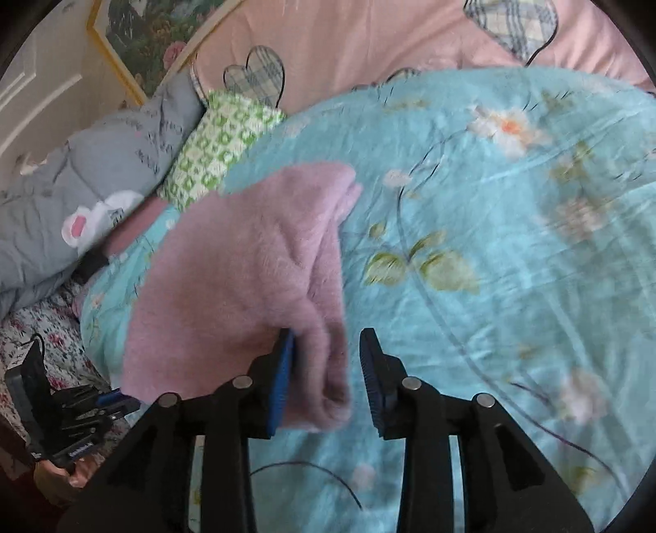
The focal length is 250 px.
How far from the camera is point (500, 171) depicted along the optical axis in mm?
190

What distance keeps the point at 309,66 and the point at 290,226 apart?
45.8 cm

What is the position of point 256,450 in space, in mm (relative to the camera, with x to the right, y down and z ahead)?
(-44, 115, 128)

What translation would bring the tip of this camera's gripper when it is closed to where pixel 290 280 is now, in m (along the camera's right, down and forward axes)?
(-0.023, -0.031, 0.027)

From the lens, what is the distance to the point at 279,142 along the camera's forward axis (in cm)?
46.6

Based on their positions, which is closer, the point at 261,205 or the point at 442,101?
the point at 261,205

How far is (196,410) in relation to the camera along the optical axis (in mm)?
68

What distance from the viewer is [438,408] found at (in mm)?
64

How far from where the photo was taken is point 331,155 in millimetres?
338

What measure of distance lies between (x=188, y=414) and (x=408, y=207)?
216mm

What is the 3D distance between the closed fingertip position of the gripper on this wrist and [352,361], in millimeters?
29

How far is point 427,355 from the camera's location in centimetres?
13.0

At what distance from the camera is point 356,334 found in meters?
0.160

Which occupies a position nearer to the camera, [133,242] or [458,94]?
[458,94]

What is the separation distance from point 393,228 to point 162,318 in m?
0.209

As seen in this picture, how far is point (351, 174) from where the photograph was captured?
23.4 cm

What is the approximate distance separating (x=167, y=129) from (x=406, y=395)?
2.487ft

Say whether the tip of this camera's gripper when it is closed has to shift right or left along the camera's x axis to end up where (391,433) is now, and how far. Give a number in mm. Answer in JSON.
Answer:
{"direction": "right", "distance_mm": 20}

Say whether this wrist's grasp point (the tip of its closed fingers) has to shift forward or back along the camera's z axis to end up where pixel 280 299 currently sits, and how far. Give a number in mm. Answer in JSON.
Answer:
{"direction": "forward", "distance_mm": 20}

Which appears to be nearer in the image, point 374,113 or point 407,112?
point 407,112

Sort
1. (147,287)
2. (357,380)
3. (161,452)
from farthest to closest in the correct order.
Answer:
(147,287) → (357,380) → (161,452)

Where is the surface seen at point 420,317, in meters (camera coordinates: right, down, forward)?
(0.059, 0.028, 0.147)

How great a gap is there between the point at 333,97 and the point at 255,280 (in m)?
0.483

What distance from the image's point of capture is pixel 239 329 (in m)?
0.149

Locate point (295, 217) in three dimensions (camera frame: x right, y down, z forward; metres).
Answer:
(-0.024, -0.043, 0.198)

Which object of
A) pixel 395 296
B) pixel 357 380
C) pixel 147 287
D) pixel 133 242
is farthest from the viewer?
pixel 133 242

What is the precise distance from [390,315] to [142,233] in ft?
2.187
